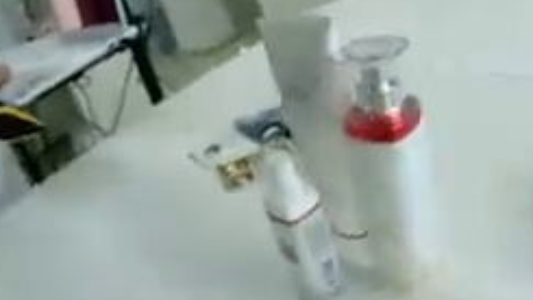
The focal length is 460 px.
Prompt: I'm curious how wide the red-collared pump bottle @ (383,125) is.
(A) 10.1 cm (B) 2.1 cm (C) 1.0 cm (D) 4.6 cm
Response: (D) 4.6 cm

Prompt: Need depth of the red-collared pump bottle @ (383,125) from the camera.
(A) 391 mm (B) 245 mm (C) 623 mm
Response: (B) 245 mm

